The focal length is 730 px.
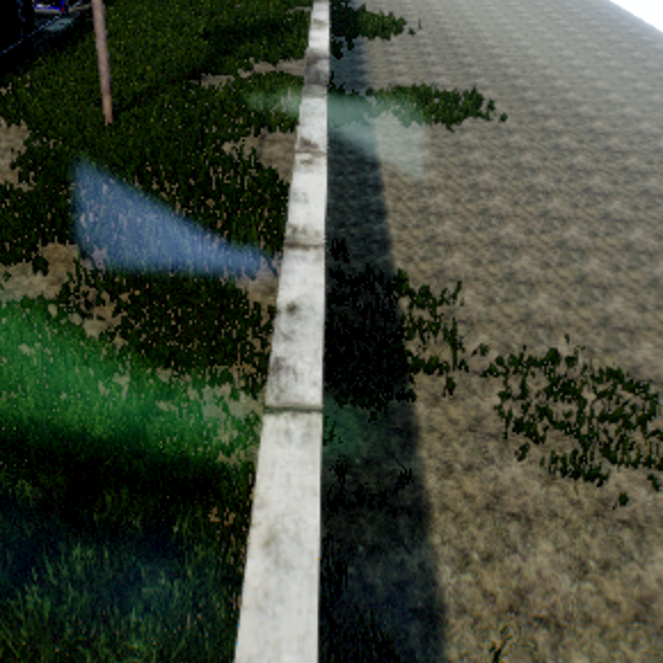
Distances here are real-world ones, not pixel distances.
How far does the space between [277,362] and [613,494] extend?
18.7ft

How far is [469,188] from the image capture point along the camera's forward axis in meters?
13.1

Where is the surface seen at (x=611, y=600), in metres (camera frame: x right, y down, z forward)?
(2.29, 2.11, 6.89)

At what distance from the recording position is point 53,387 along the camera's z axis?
323 inches

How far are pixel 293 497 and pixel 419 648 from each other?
14.5 ft

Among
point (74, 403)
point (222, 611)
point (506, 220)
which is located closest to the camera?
point (222, 611)

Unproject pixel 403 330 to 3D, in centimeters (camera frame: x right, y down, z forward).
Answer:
(88, -8, 937)

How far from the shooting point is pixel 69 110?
568 inches

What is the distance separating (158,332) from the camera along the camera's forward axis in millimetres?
9062

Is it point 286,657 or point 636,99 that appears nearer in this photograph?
point 286,657

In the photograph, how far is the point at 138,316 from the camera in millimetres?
9445

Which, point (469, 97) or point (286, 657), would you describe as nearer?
point (286, 657)

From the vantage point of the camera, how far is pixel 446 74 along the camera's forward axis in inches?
735

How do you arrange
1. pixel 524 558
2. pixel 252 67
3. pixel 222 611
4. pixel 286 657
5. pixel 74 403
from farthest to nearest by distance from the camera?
pixel 252 67, pixel 74 403, pixel 524 558, pixel 222 611, pixel 286 657

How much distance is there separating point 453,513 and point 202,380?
2.99 metres

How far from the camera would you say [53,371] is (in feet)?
27.2

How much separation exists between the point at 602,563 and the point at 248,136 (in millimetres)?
10358

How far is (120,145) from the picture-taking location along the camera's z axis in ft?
44.3

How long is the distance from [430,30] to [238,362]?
57.0ft

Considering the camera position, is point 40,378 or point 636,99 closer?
point 40,378

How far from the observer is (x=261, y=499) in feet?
8.22

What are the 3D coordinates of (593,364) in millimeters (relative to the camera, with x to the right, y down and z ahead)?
(3110, 301, 9329)

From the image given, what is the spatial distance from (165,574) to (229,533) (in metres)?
0.67
